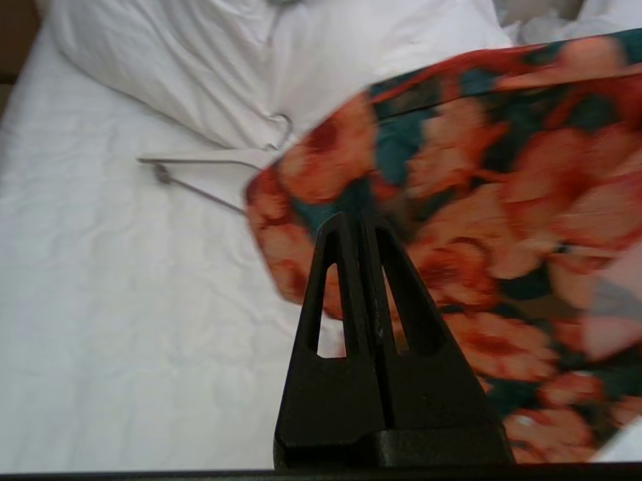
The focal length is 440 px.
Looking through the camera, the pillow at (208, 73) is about 0.91 meters away.
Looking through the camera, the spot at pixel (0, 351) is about 0.63 meters away.
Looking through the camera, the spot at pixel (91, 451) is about 0.58 meters away.
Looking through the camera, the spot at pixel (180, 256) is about 0.80 meters away.
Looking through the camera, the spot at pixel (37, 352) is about 0.64 meters away.
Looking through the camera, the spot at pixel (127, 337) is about 0.69 meters away.
